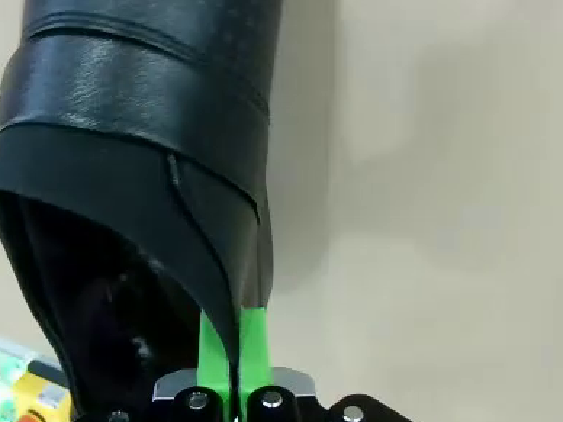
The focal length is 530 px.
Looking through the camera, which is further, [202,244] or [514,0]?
[514,0]

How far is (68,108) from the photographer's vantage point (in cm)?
11.5

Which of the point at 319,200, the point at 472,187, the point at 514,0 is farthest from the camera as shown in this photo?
the point at 319,200

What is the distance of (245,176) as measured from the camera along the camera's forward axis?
0.125 m

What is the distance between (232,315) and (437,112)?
0.124 metres

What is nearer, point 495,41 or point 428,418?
point 495,41

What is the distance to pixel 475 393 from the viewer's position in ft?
0.837

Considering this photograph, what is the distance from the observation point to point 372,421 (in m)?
0.101

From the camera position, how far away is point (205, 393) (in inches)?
4.17

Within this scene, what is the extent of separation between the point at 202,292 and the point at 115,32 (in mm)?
67

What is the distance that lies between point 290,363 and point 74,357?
0.158m

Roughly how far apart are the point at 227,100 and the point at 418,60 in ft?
0.317

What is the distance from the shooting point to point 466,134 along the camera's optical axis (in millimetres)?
199

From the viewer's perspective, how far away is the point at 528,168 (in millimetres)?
198

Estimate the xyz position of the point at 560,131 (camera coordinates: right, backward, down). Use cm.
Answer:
(11.1, -18.8, -3.0)

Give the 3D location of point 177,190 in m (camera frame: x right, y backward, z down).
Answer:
(-0.023, -0.116, -0.004)

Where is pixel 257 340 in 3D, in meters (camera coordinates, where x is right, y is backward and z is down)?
(-0.006, -0.129, 0.032)

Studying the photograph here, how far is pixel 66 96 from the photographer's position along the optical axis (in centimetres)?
11.6

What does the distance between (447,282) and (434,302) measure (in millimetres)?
13

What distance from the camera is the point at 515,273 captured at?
21.9cm

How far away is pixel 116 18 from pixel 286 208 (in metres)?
0.131

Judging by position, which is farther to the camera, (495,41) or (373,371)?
(373,371)

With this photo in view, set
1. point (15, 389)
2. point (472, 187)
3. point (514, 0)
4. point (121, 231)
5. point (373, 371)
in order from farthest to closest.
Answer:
point (15, 389), point (373, 371), point (472, 187), point (514, 0), point (121, 231)
